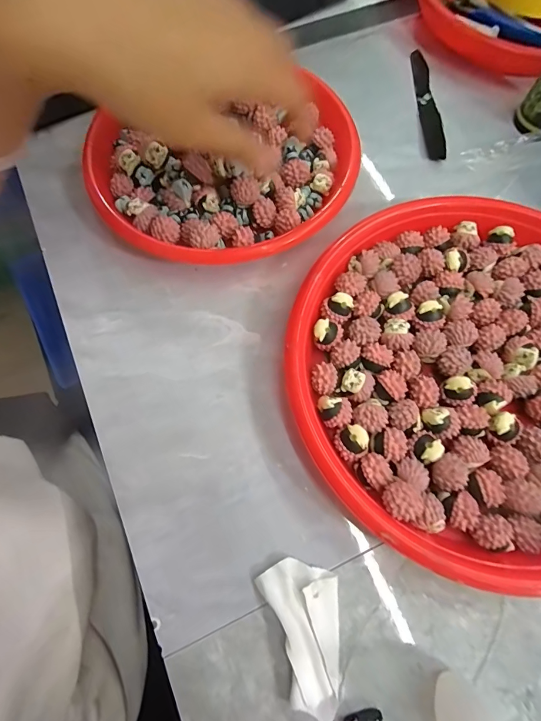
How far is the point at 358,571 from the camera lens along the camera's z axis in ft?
0.670

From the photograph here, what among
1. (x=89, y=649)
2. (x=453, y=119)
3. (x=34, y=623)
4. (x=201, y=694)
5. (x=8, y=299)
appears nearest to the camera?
(x=201, y=694)

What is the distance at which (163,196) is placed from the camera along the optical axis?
0.865 ft

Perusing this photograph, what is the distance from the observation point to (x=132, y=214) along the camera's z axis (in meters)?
0.251

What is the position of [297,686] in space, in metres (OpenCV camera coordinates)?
(0.013, 0.160, 0.180)

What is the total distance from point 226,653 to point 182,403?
138mm

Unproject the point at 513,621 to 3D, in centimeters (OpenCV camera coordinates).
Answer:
(13.1, 14.1, 19.6)

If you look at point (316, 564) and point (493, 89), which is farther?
point (493, 89)

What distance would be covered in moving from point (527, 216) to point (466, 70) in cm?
18.9

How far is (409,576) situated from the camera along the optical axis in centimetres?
20.3

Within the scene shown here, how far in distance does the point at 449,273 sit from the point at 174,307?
0.189 m

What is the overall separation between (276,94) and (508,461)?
23.1cm

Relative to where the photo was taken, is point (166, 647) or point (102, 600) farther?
point (102, 600)

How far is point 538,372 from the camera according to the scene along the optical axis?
0.224m

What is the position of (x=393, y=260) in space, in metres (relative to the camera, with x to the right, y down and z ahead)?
(0.084, -0.069, 0.249)

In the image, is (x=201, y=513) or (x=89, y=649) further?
(x=89, y=649)

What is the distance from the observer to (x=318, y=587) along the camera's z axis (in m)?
0.197

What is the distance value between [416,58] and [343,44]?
69 millimetres

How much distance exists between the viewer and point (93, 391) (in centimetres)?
23.7

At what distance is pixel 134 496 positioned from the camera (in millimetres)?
215

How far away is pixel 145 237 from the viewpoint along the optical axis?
0.784 ft

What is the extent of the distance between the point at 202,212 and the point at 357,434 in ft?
0.624

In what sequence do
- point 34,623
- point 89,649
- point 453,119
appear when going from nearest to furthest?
point 34,623 → point 89,649 → point 453,119
